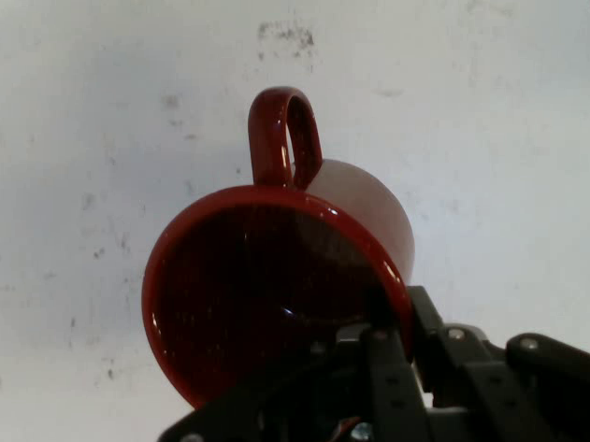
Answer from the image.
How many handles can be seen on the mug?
One

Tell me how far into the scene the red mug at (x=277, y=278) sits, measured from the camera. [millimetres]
245

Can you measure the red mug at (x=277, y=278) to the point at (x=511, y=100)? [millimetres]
184

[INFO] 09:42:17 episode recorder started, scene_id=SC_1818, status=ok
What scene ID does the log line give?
SC_1818

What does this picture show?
A shiny dark red mug on a scuffed white surface, with a black robotic gripper at its rim.

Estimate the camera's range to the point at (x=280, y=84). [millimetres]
345

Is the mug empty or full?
It looks empty

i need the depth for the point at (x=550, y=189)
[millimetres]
316

